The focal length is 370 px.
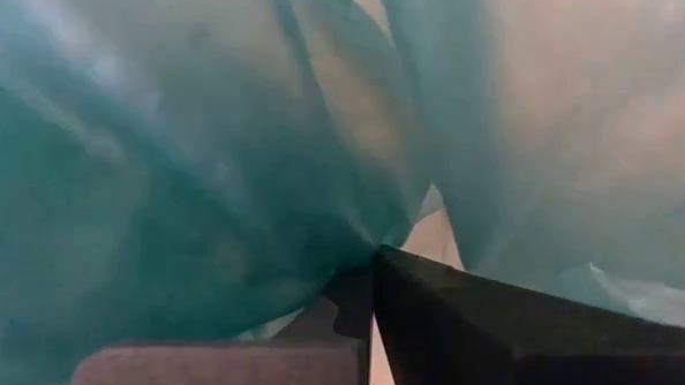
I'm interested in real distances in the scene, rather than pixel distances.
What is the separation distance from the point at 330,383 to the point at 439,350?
26 mm

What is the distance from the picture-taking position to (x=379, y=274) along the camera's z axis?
0.09m

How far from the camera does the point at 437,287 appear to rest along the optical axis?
6.7 cm

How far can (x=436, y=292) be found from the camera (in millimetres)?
64

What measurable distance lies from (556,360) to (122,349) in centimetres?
4.1

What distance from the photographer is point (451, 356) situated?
2.05 inches

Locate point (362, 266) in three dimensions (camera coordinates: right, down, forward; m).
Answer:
(0.005, 0.018, 0.092)

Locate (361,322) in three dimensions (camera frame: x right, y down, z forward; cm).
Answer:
(0.3, 2.2, 6.3)

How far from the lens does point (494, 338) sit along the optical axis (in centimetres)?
4.1

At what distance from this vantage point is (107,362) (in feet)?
0.12

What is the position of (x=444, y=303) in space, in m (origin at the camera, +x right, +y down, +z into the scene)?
(0.016, 0.017, 0.058)

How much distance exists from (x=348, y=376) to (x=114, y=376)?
0.90 inches

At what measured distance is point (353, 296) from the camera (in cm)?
7.2

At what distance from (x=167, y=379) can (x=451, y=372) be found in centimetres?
3.7

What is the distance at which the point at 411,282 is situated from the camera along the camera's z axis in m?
0.07

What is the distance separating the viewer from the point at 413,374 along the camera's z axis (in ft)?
0.23

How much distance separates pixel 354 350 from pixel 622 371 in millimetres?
26
